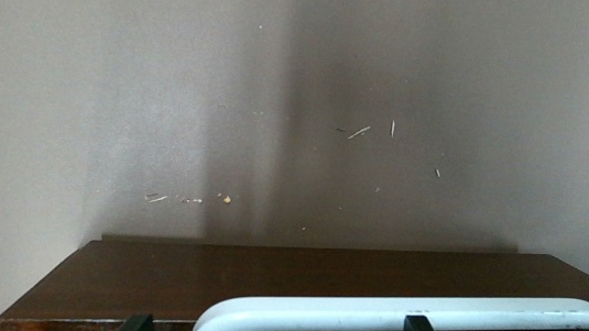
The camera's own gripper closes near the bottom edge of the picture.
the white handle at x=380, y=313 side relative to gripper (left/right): right
